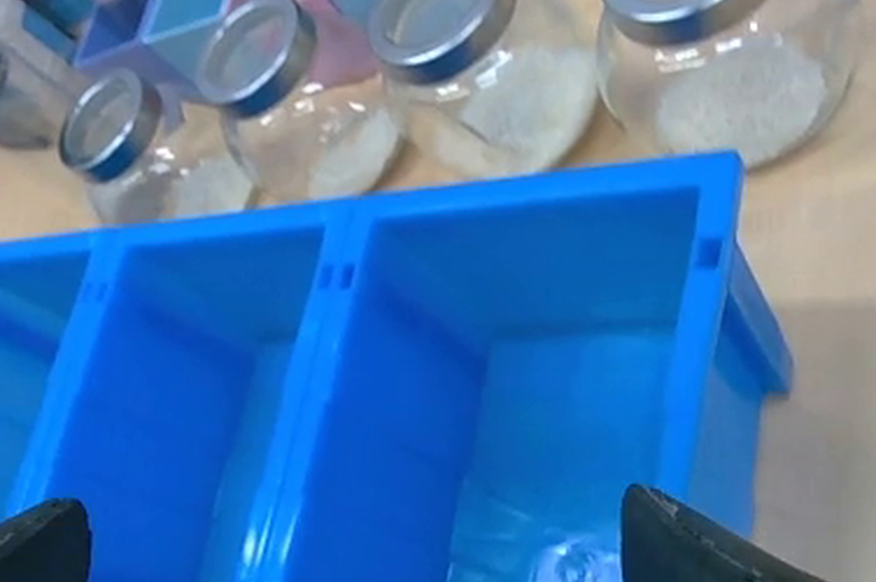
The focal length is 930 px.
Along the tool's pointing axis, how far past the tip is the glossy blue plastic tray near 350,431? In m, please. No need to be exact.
0.14 meters
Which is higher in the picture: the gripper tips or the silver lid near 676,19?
The silver lid near 676,19
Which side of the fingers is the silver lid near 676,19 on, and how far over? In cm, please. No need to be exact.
Right by 11 centimeters
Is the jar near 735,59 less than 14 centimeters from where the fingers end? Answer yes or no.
No
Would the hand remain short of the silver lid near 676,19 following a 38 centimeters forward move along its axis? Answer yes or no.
No
